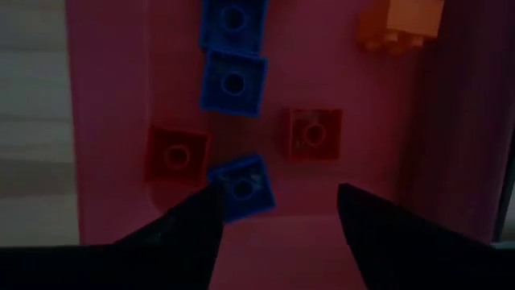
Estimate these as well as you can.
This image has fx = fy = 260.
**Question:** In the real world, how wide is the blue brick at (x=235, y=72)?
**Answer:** Around 3.2 centimeters, I'd say.

